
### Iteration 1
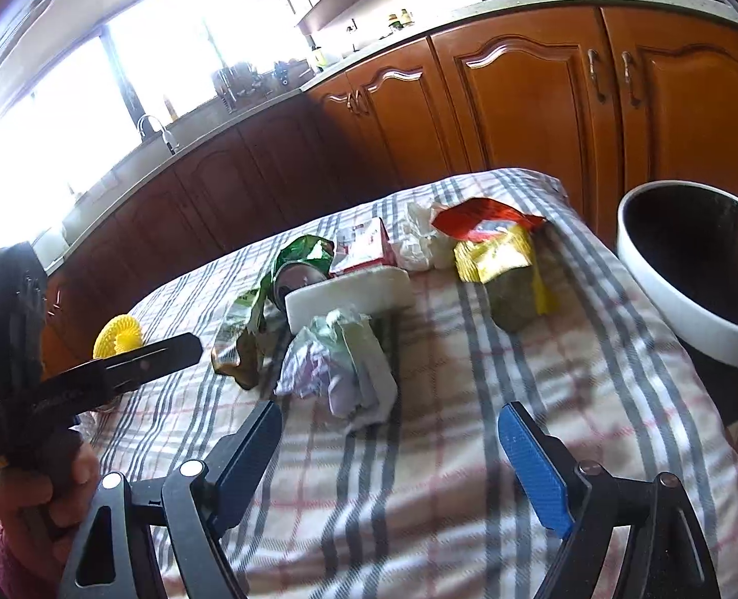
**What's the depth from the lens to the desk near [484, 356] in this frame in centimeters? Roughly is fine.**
17


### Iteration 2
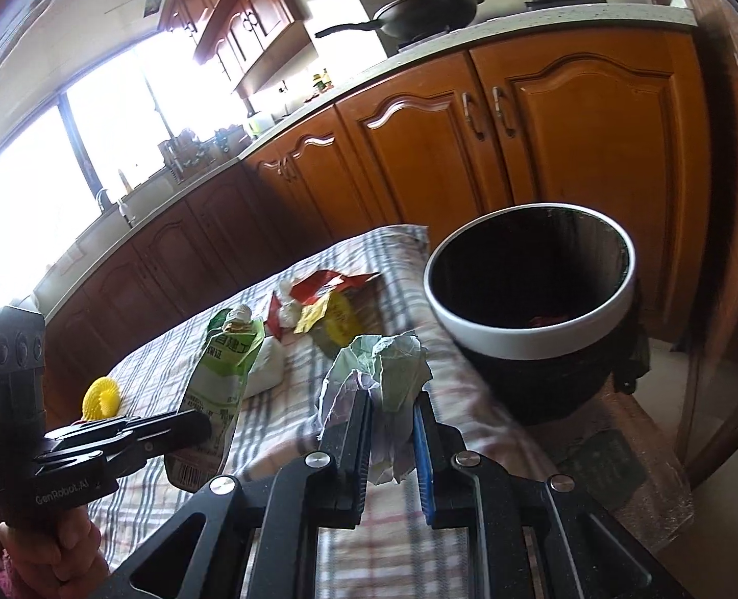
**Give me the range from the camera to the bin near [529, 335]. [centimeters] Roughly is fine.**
19

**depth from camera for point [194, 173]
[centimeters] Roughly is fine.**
159

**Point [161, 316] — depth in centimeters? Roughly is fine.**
136

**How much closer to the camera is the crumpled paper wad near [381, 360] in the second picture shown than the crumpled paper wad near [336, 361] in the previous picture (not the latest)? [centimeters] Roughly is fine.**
3

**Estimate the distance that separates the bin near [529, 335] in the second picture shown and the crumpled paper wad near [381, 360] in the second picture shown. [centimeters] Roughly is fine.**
13

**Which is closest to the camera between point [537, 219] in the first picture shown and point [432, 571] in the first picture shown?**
point [432, 571] in the first picture shown

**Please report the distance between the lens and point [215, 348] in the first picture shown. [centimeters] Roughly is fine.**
21

